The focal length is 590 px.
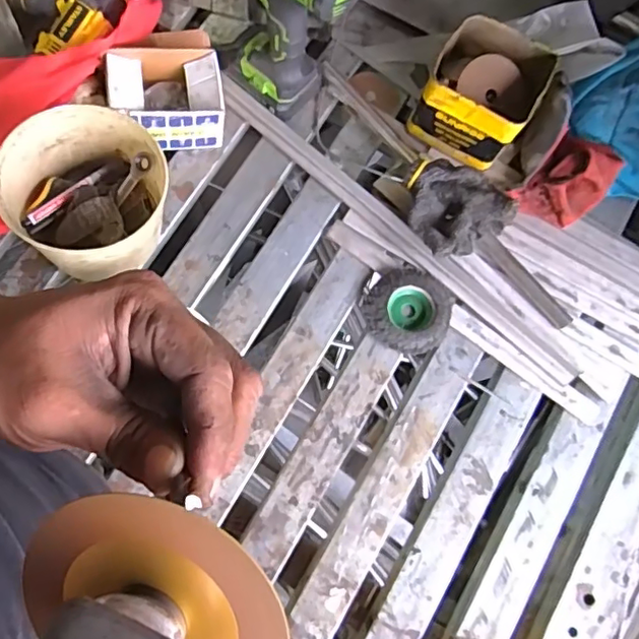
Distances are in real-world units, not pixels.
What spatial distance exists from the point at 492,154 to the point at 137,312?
58.7 cm

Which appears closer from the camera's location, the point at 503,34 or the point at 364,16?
the point at 503,34

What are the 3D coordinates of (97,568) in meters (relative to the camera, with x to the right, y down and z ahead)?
(-0.082, 0.091, 0.204)

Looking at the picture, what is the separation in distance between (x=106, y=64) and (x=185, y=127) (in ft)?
0.365

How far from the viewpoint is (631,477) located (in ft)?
2.274

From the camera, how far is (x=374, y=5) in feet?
2.552

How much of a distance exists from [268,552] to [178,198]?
409 millimetres

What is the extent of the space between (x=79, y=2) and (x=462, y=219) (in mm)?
498

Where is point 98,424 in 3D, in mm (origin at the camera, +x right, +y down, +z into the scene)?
(-87, 41, 218)

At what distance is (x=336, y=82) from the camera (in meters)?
0.739

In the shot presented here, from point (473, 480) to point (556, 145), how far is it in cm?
38.1

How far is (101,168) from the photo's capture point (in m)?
0.631

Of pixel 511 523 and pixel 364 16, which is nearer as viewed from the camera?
pixel 511 523

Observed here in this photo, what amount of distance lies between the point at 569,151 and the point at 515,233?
0.337ft

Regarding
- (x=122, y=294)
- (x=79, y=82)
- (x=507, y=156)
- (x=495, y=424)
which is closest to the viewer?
(x=122, y=294)

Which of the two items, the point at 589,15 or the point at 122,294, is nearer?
the point at 122,294

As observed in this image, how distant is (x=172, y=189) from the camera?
68.4 cm

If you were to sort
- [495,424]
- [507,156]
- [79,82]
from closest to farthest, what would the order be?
[79,82] → [495,424] → [507,156]

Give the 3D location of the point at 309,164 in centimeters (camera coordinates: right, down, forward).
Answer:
(-1.9, -18.7, 71.5)

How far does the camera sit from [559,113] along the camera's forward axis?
687mm

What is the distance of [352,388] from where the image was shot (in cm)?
66.4

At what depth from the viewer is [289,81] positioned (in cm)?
67.7

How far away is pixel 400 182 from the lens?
2.293 feet
